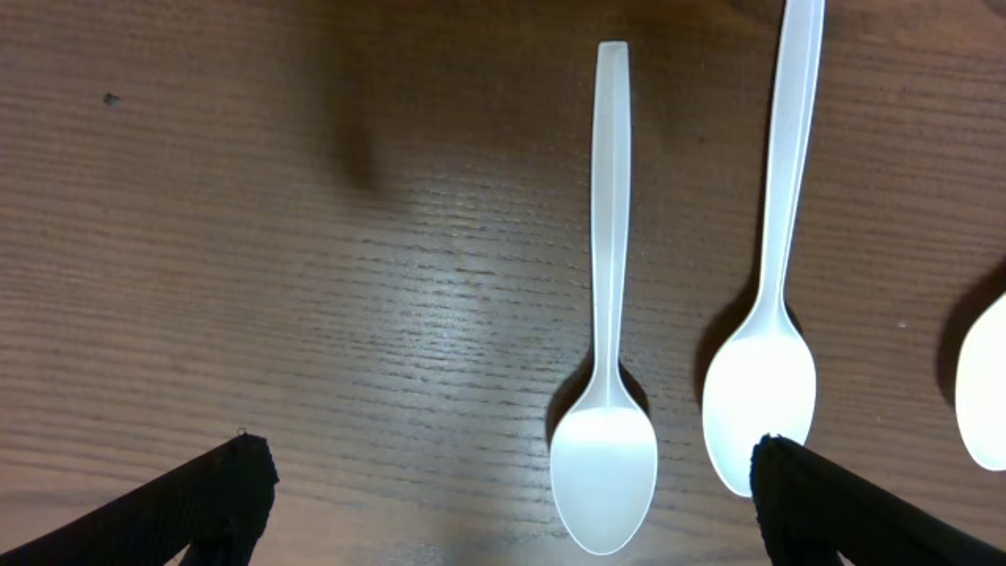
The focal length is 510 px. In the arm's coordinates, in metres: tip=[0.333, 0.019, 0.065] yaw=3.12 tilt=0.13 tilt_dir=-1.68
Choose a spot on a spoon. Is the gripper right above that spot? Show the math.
Spoon: at (602, 458)
Going straight down, the gripper lands at: (500, 311)
Offset right in the image ≈ 0.034 m
Offset up in the image ≈ -0.049 m
Image right, in the arm's axes = (cos(yaw), sin(yaw)) = (cos(3.12), sin(3.12)) = (-1.000, 0.022)
Image up, in the arm's axes = (-sin(yaw), cos(yaw)) = (-0.022, -1.000)
Move = offset right * image right + offset up * image up = 0.034 * (-1.000, 0.022) + (-0.049) * (-0.022, -1.000) = (-0.033, 0.050) m
Target = tip + move = (0.333, 0.019) + (-0.033, 0.050) = (0.300, 0.069) m
Distance to move = sqrt((-0.033)^2 + 0.050^2) = 0.060 m
Lined up (within 0.02 m)? 0.060 >= 0.02, so no
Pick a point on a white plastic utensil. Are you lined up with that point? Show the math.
White plastic utensil: at (980, 395)
Going straight down, the gripper lands at: (500, 311)
Offset right in the image ≈ 0.158 m
Offset up in the image ≈ -0.025 m
Image right, in the arm's axes = (cos(yaw), sin(yaw)) = (cos(3.12), sin(3.12)) = (-1.000, 0.022)
Image up, in the arm's axes = (-sin(yaw), cos(yaw)) = (-0.022, -1.000)
Move = offset right * image right + offset up * image up = 0.158 * (-1.000, 0.022) + (-0.025) * (-0.022, -1.000) = (-0.157, 0.028) m
Target = tip + move = (0.333, 0.019) + (-0.157, 0.028) = (0.176, 0.047) m
Distance to move = sqrt((-0.157)^2 + 0.028^2) = 0.159 m
Lined up (within 0.02 m)? 0.159 >= 0.02, so no
